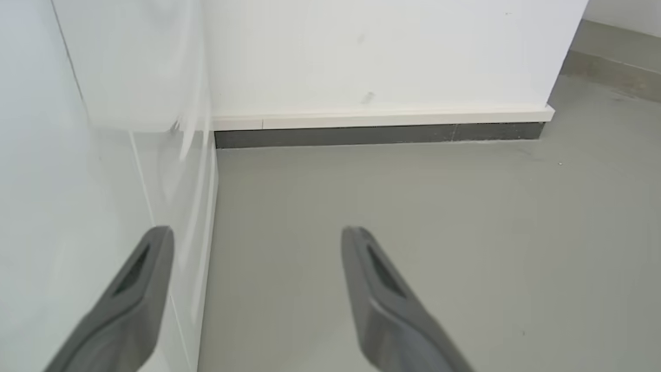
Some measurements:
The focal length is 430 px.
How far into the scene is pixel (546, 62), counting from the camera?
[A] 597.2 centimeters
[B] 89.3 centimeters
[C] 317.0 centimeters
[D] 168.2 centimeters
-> B
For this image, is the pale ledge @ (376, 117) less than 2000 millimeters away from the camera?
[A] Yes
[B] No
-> A
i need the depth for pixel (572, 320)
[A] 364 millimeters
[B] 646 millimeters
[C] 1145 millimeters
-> B
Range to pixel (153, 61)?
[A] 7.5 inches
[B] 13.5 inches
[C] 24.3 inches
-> B
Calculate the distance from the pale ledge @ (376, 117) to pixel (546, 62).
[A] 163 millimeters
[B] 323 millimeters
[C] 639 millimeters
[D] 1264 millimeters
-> B
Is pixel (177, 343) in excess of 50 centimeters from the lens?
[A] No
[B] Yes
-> A
